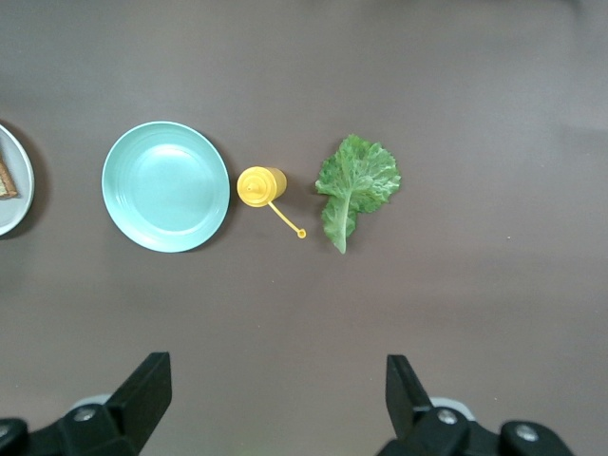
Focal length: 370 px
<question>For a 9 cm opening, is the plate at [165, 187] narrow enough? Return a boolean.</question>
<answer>false</answer>
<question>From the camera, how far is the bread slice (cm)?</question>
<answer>Close to 56.7 cm.</answer>
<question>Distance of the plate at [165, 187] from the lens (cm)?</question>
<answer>57.8 cm.</answer>
